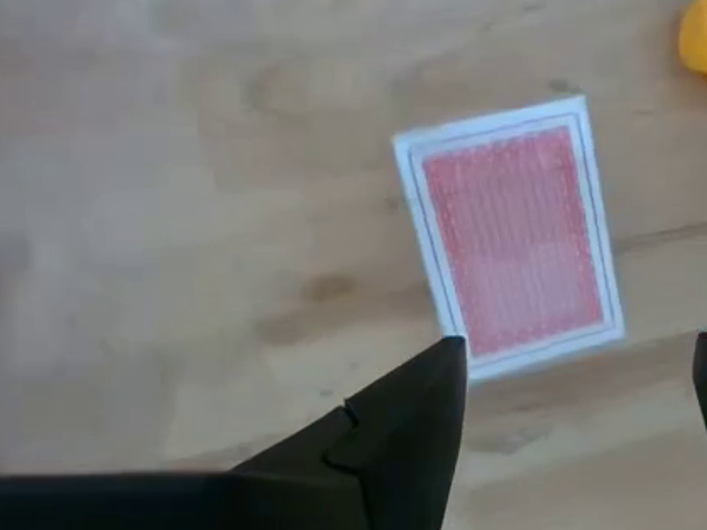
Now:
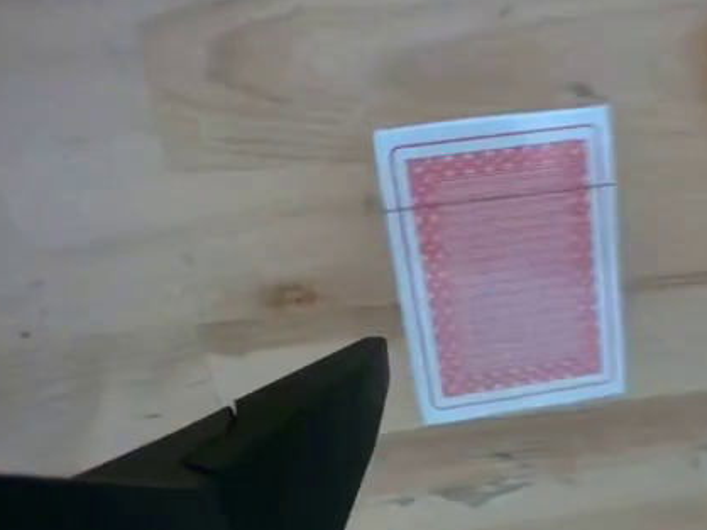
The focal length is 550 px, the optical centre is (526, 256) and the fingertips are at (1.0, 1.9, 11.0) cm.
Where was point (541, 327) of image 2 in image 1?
[548, 289]
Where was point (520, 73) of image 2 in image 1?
[507, 76]
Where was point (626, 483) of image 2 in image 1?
[634, 419]
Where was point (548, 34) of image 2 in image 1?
[527, 41]
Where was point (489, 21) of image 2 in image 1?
[476, 35]
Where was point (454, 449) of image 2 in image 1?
[484, 406]
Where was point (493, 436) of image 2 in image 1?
[516, 389]
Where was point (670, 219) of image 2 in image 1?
[647, 186]
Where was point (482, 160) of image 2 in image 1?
[485, 152]
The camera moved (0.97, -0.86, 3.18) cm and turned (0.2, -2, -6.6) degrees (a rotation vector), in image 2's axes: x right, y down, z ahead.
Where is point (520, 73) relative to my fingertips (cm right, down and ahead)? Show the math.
In image 1: (507, 76)
Lens distortion: small
Corrected for the turn = (507, 76) rotated by (-0.2, 2, 6.6) degrees = (547, 78)
Parallax in x = 547 - 520 = 27 px
Pixels from centre = 547 - 526 = 21 px
Depth = (focal length * move right - pixels from centre * move ahead) / parallax = (550 * 0.97 - 21 * 3.18) / 27 = (533.5 - 66.78) / 27 = 466.72 / 27 = 17.3 cm
Right of the camera = (x - centre x) * depth / focal length = (520 - 526) * 17.3 / 550 = -0.2 cm
Down from the camera = (y - centre y) * depth / focal length = (73 - 256) * 17.3 / 550 = -5.8 cm
Offset = (right, down, depth) - fingertips = (-0.2, -5.8, 17.3) - (1.0, 1.9, 11.0) = (-1.2, -7.7, 6.3) cm
Would the fingertips close on that exact spot? no
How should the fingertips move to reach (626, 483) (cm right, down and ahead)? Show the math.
In image 1: (634, 419)
Lens distortion: small
Corrected for the turn = (634, 419) rotated by (-0.2, 2, 6.6) degrees = (634, 435)
Parallax in y = 435 - 483 = -48 px
Pixels from centre = 435 - 256 = 179 px
Depth = (focal length * move down - pixels from centre * move ahead) / parallax = (550 * (-0.86) - 179 * 3.18) / (-48) = (-473 - 569.22) / (-48) = -1042.22 / (-48) = 21.7 cm
Right of the camera = (x - centre x) * depth / focal length = (626 - 526) * 21.7 / 550 = 3.9 cm
Down from the camera = (y - centre y) * depth / focal length = (483 - 256) * 21.7 / 550 = 9.0 cm
Offset = (right, down, depth) - fingertips = (3.9, 9.0, 21.7) - (1.0, 1.9, 11.0) = (2.9, 7.1, 10.7) cm
Would the fingertips close on that exact spot? no
